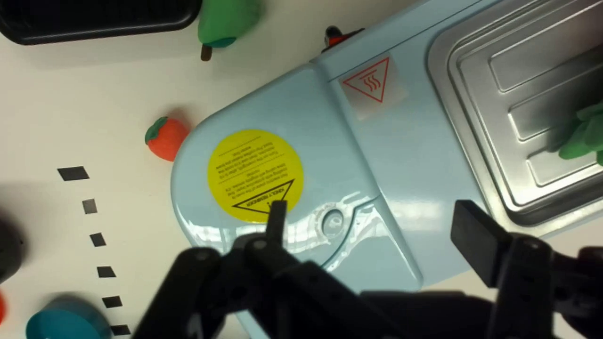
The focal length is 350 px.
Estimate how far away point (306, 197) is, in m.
0.229
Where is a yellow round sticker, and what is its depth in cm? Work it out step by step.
Pixel: (257, 169)
Edge pixels: (212, 195), (297, 154)
Size in pixels = sqrt((297 - 212)**2 + (195 - 154)**2) = 94 px
Physical size ~ 6.5 cm
Depth = focal length * physical size / size in pixels = 350 * 6.5 / 94 = 24.2 cm
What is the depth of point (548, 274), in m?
0.095
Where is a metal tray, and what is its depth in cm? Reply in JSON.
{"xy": [546, 108], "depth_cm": 21.8}
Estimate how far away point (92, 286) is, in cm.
50.7
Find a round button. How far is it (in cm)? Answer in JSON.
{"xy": [333, 223], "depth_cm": 23.3}
